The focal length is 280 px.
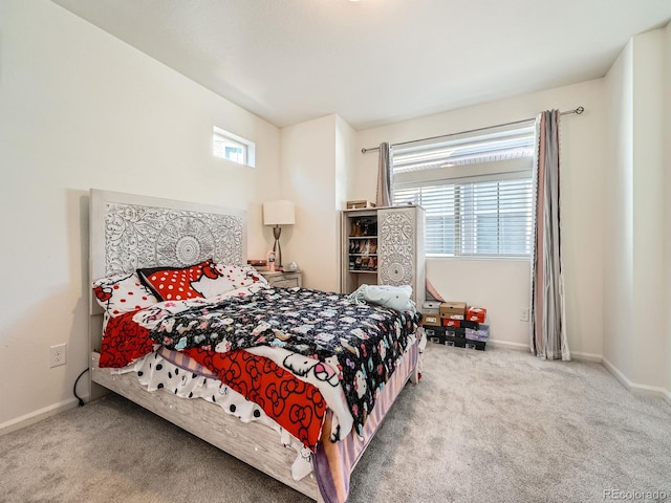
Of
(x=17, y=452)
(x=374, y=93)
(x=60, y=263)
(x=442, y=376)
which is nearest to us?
(x=17, y=452)

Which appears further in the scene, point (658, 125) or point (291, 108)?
point (291, 108)

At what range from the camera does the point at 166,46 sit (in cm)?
221

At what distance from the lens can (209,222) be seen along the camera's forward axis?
270cm

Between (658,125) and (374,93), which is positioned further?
(374,93)

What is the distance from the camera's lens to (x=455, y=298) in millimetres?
3299

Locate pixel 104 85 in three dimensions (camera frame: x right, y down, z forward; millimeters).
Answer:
(-1682, -1209, 2066)

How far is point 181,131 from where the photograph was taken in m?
2.57

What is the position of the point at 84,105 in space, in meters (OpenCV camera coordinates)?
(-1.74, -1.01, 1.97)

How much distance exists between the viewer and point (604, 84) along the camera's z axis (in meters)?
2.63

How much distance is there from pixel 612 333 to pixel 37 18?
4.81m

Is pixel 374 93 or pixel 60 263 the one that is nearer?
pixel 60 263

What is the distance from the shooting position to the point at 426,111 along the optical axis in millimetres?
3297

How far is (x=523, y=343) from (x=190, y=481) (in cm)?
312

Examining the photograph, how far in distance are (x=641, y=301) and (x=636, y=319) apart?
14cm

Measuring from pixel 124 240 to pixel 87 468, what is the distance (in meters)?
1.39

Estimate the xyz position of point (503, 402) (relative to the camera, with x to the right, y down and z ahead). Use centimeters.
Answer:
(115, 103, 194)

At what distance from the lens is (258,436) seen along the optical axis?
1182mm

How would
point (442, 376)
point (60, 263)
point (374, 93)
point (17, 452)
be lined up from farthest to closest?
1. point (374, 93)
2. point (442, 376)
3. point (60, 263)
4. point (17, 452)

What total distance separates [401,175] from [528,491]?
3.13 metres

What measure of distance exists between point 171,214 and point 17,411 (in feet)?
5.04

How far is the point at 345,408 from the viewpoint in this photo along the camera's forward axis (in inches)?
42.6

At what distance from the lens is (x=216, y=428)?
4.35 feet
